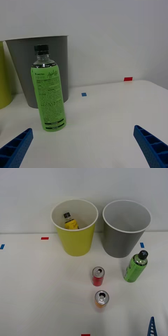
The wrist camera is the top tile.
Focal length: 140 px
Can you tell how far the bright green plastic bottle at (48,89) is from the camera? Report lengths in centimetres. Its depth is about 30.2 cm.
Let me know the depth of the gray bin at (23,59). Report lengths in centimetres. The camera is 40.1 cm from the gray bin at (23,59).
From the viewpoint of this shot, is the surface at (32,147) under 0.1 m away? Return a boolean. False
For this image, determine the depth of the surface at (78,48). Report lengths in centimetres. About 59.6 cm.
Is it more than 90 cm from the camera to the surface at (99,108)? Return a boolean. False
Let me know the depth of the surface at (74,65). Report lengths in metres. About 0.620 m from the camera.
